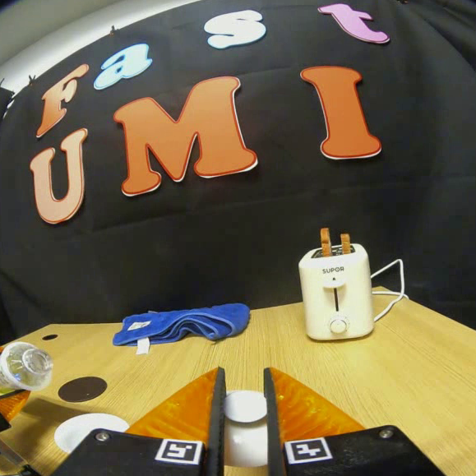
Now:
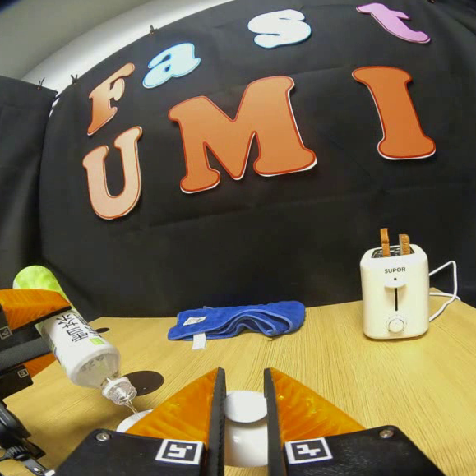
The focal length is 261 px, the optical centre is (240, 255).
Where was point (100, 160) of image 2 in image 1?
[46, 163]
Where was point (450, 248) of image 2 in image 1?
[393, 247]
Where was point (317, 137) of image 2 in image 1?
[259, 138]
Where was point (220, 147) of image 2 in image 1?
[162, 149]
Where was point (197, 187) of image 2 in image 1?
[138, 189]
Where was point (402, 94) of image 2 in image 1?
[350, 94]
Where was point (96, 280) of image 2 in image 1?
[42, 286]
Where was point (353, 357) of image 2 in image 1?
[295, 359]
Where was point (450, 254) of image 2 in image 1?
[394, 253]
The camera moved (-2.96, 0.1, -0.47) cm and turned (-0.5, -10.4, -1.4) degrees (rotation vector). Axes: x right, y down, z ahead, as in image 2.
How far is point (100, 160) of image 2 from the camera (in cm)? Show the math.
Same point in image 1: (46, 163)
Lens distortion: too large to triangulate
Estimated depth ~ 76.5 cm
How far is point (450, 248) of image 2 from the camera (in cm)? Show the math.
Same point in image 1: (393, 247)
Lens distortion: too large to triangulate
Estimated depth ~ 45.6 cm
